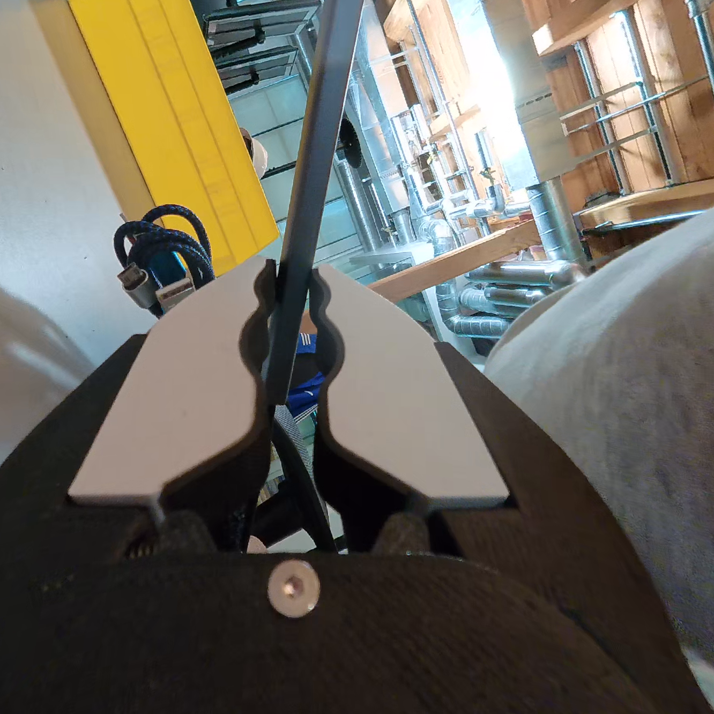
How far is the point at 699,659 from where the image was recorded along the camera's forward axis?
151 mm

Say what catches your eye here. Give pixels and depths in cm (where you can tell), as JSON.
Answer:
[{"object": "yellow bin", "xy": [171, 113], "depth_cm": 35.4}, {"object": "thin dark flat panel", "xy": [325, 135], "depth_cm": 10.8}, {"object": "coiled blue braided cable", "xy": [164, 248]}]

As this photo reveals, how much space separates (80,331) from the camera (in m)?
0.140

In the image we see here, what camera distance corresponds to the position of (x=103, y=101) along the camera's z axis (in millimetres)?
313

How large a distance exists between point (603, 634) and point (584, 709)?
0.011 meters

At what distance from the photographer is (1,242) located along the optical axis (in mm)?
109

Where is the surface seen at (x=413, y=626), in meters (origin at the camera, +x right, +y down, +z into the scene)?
(0.005, 0.028, 0.053)

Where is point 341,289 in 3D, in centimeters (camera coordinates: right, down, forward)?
(-0.5, -1.8, 10.9)

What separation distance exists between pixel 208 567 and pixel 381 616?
2.1 centimetres

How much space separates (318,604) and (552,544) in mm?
33

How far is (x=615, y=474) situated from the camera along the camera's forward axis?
16.1 cm

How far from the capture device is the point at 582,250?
2.968 m

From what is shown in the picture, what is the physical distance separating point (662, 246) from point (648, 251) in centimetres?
1.1

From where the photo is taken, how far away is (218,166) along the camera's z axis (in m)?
0.376

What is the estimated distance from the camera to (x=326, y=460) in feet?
0.250
